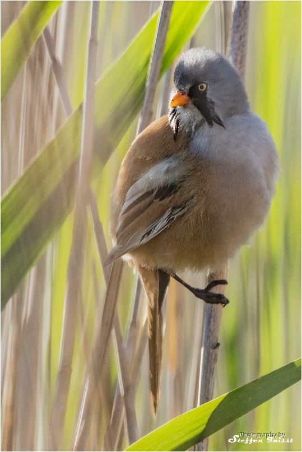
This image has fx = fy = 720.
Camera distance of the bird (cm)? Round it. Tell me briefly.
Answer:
The bird sits about 27 centimetres away.
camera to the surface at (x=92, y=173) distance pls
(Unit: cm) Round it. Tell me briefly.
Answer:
The depth is 28 centimetres.
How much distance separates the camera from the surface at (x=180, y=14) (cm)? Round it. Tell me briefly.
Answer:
Close to 27 centimetres.
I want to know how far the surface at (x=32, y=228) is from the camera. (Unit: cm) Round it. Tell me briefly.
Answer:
Approximately 27 centimetres.
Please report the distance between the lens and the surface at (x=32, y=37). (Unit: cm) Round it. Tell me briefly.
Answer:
Looks like 28 centimetres.
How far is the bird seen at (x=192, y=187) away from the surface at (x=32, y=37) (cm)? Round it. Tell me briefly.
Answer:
Straight line: 8 centimetres.
